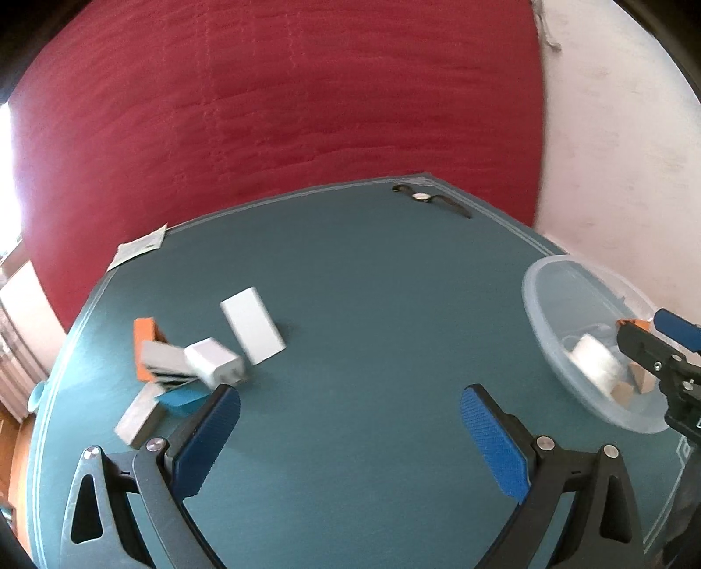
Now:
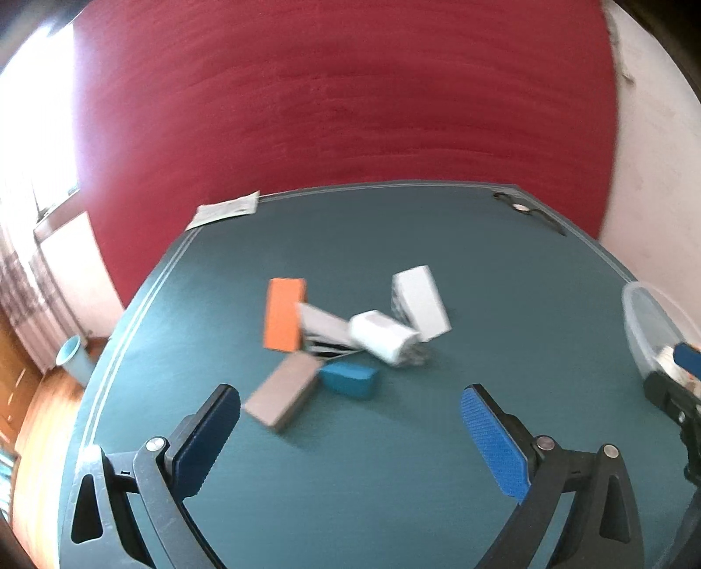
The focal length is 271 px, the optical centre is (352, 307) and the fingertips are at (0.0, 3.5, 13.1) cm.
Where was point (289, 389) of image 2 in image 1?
[141, 416]
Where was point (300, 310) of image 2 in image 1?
[144, 348]
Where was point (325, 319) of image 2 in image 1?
[167, 352]
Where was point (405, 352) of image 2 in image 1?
[224, 377]
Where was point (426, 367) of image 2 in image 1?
[242, 389]
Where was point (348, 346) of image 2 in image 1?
[187, 375]
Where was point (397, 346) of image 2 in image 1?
[212, 373]
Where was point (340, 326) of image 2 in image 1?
[182, 357]
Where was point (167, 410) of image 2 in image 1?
[81, 438]
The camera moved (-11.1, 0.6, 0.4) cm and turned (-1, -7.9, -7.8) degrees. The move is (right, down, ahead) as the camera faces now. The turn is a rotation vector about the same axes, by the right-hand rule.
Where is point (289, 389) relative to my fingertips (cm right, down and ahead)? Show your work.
Match in image 1: (141, 416)
Lens distortion: too large to triangulate
Depth ≈ 17.1 cm
Right of the camera ≈ -4.2 cm
Down from the camera ≈ 5.4 cm
From the fingertips = (right, down, depth) - fingertips = (-4.2, 5.4, 17.1) - (0.0, 3.5, 13.1) = (-4.2, 1.9, 4.0) cm
Would closing now pinch that exact spot? no
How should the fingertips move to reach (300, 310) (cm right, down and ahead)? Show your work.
Match in image 1: (144, 348)
Lens distortion: too large to triangulate
Depth ≈ 18.9 cm
Right of the camera = (x - centre x) · depth / focal length = (300 - 352) · 18.9 / 271 = -3.6 cm
Down from the camera = (y - centre y) · depth / focal length = (310 - 307) · 18.9 / 271 = 0.2 cm
From the fingertips = (right, down, depth) - fingertips = (-3.6, 0.2, 18.9) - (0.0, 3.5, 13.1) = (-3.6, -3.3, 5.8) cm
Would closing now pinch that exact spot? no
